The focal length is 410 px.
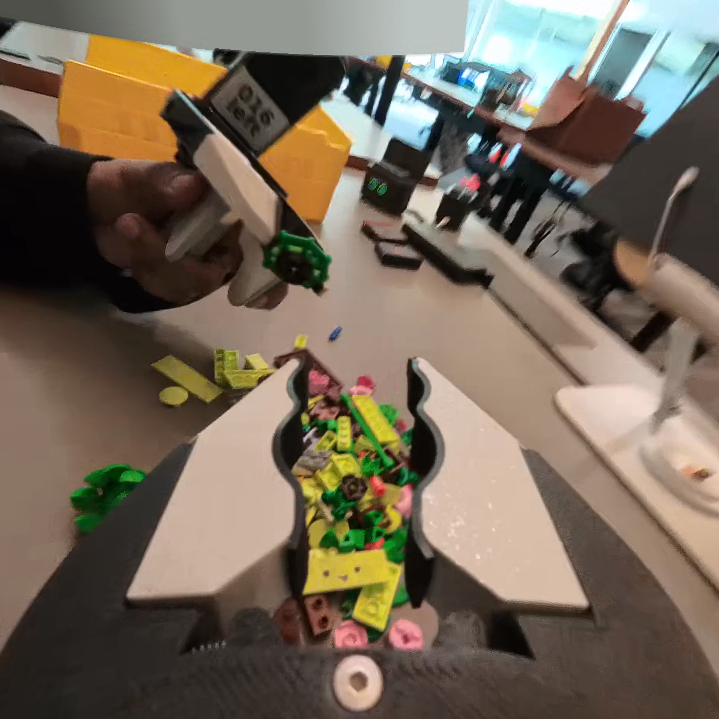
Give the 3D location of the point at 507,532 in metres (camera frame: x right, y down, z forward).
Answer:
(0.026, 0.031, 0.070)

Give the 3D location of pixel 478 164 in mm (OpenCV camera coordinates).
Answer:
(815, -1302, 2968)

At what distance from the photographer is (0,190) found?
257 mm

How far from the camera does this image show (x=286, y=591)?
2.76 inches

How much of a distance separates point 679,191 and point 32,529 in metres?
0.479

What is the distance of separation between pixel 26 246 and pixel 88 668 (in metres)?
0.304

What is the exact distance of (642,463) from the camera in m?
0.362

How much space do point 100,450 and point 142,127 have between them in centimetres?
35.9

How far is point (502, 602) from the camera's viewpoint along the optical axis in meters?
0.059

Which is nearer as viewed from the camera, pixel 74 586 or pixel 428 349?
pixel 74 586

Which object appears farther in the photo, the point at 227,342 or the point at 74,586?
the point at 227,342

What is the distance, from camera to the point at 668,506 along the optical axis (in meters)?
0.326

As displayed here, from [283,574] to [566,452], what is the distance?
13.33 inches

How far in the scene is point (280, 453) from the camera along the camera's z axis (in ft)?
0.300

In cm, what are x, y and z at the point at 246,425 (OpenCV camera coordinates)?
(-2.7, 1.6, 9.8)

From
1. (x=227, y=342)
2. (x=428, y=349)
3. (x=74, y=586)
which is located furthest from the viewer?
(x=428, y=349)

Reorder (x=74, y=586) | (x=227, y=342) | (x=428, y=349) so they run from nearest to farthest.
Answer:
(x=74, y=586)
(x=227, y=342)
(x=428, y=349)

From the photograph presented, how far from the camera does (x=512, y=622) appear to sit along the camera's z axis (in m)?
0.059

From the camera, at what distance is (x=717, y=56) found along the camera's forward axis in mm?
4887

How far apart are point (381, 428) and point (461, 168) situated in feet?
12.570

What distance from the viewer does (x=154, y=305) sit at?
275 millimetres

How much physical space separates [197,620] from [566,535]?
62 millimetres
